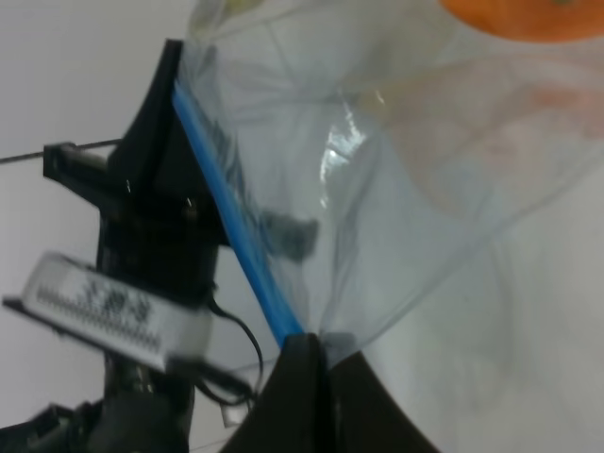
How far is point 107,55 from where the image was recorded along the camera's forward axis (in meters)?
0.70

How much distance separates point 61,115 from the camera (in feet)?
2.32

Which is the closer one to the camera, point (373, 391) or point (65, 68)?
point (373, 391)

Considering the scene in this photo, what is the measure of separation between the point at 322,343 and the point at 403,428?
30 millimetres

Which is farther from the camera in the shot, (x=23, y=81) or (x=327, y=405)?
(x=23, y=81)

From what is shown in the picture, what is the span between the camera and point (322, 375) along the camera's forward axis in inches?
3.90

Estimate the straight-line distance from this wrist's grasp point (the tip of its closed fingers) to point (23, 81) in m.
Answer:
0.69

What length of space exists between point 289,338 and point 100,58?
67.6cm

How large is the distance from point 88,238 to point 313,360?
70.5 cm

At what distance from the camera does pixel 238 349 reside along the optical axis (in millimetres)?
830

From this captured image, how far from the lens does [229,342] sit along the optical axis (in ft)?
2.70

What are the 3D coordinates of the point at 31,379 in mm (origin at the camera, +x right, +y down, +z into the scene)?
(-362, 202, 775)

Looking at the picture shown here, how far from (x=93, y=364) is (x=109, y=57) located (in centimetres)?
40.9

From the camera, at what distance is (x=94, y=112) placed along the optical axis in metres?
0.71

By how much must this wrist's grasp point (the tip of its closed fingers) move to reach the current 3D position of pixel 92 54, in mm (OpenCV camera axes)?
(-257, -245, 578)

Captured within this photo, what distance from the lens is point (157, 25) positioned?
2.312 ft

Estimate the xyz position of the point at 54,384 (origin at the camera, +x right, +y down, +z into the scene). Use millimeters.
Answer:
(-334, 210, 782)

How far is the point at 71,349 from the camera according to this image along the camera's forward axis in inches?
30.58

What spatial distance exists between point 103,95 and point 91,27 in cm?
8.0

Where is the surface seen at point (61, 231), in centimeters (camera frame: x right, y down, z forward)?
(-30.8, 0.2, 74.2)

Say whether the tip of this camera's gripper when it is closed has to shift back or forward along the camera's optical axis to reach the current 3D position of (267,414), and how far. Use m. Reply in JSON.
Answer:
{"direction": "back", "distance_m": 0.034}

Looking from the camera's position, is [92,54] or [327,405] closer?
[327,405]

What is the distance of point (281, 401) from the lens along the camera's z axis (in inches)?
3.52
